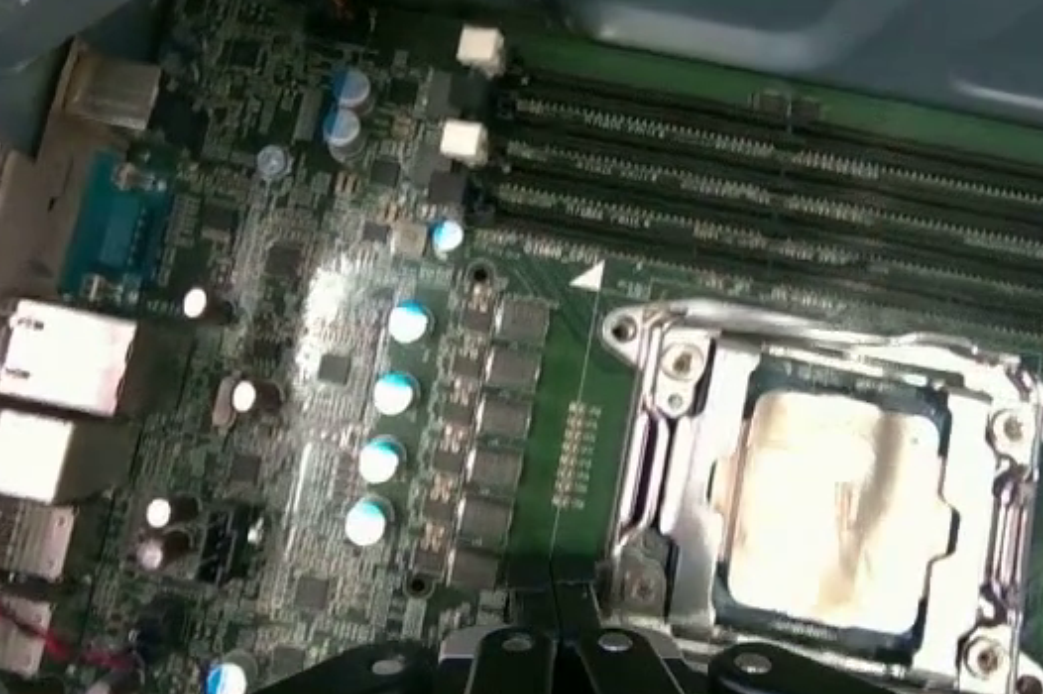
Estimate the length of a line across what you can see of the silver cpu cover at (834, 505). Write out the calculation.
True size: about 8.3 cm
Endpoints: (624, 472), (1027, 536)
Apparent size = sqrt((1027 - 624)^2 + (536 - 472)^2) = 408 px
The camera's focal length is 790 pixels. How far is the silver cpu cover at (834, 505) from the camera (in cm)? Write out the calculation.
Distance = focal length * true size / apparent size = 790 * 8.3 / 408 = 16.1 cm
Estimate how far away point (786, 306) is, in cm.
16.9
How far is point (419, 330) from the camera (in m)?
0.161
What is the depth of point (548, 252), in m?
0.171
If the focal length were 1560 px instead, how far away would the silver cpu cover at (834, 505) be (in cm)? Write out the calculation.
Distance = focal length * true size / apparent size = 1560 * 8.3 / 408 = 31.7 cm
